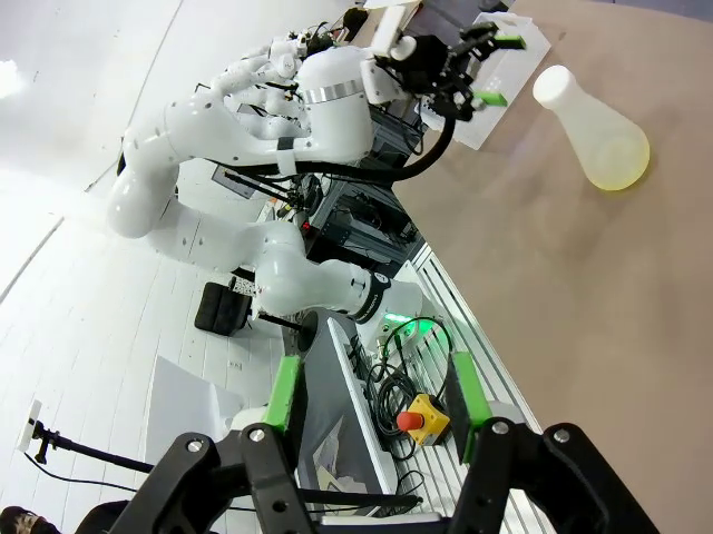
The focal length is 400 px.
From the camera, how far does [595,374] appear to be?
1.283 feet

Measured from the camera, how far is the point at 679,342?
1.027 ft

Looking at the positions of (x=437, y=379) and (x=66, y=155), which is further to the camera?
(x=66, y=155)

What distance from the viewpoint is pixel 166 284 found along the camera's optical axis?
285.2 centimetres

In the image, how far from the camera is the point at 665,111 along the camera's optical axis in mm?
381

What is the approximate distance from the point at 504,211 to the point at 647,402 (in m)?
0.376

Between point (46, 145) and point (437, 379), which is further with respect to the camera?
point (46, 145)

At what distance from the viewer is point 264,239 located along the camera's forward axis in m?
0.814

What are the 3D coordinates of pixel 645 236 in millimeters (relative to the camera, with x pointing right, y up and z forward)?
(333, 44, 383)

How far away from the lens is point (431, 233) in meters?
0.771

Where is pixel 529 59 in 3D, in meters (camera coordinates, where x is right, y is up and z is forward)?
(0.313, 0.393, 0.617)

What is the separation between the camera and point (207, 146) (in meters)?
0.557

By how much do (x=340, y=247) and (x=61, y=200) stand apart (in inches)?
103.58

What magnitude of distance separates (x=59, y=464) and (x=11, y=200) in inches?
97.24

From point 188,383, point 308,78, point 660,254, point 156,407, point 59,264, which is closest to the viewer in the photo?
point 660,254

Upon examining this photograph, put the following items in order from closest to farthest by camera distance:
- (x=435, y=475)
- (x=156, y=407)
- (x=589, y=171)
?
(x=589, y=171)
(x=435, y=475)
(x=156, y=407)

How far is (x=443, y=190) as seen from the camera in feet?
2.564

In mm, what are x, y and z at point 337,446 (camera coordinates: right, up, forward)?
(-51, -415, 911)

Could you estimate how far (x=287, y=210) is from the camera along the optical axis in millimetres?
2206

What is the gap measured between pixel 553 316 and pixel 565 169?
218 millimetres

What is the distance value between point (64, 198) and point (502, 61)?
3735 mm

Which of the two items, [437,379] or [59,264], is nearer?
[437,379]

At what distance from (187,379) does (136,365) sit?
39.83 inches
